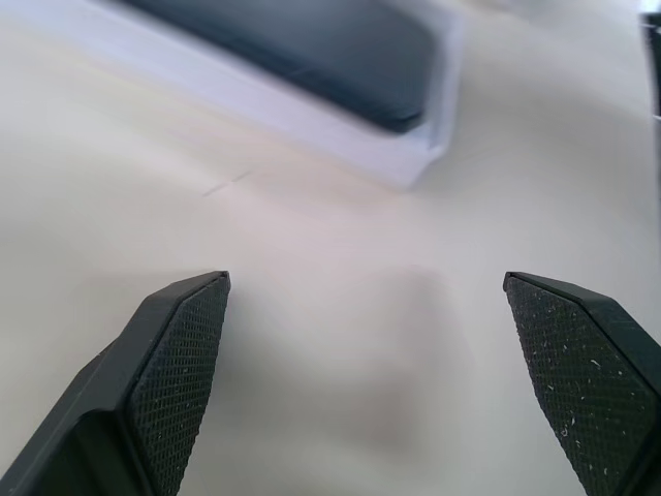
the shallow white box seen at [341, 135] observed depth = 12.8 cm
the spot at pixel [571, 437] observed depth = 7.4 cm
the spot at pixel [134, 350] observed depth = 6.2 cm
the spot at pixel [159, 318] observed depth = 6.9 cm
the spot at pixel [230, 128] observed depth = 12.6 cm
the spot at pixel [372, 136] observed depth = 12.7 cm
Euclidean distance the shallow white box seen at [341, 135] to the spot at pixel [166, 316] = 8.2 cm
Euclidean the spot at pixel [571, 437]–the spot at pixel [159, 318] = 7.7 cm
